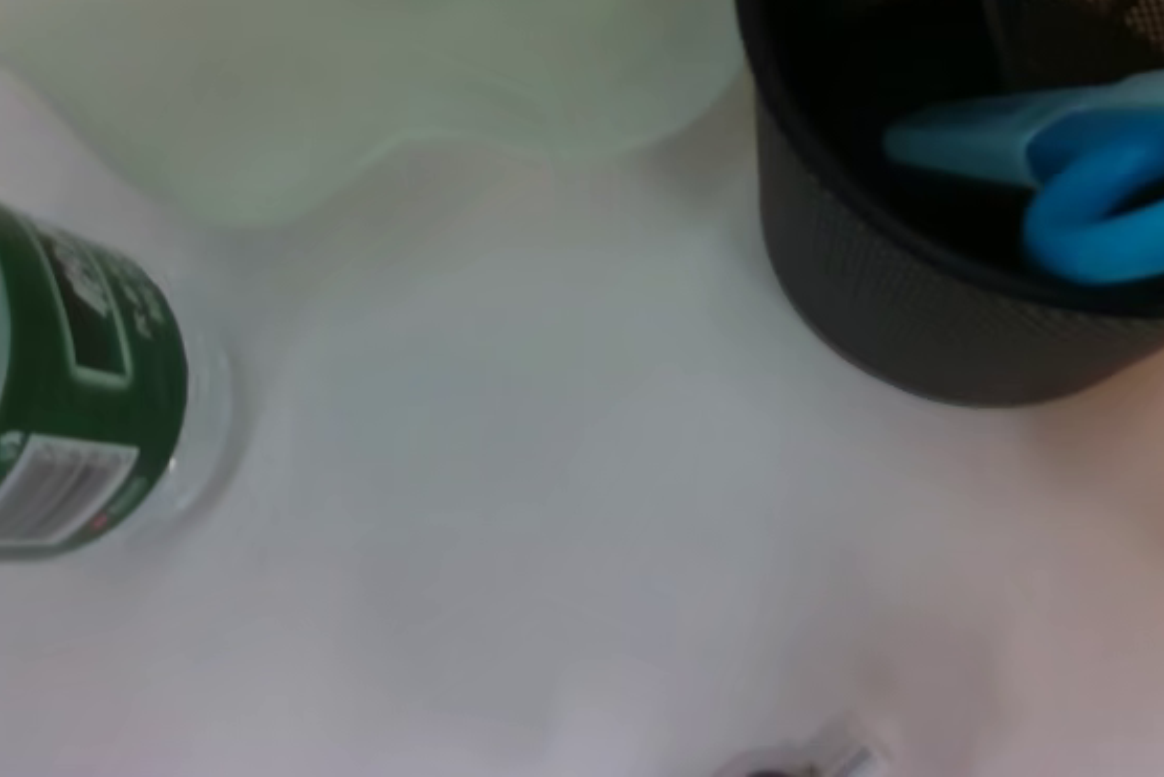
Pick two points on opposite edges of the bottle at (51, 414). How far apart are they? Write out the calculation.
Actual span ≈ 5.6 cm
Edges: (51, 227), (51, 556)
Apparent span = 556 - 227 = 329 px
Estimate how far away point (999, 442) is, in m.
0.229
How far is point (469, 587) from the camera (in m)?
0.239
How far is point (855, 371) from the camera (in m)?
0.235
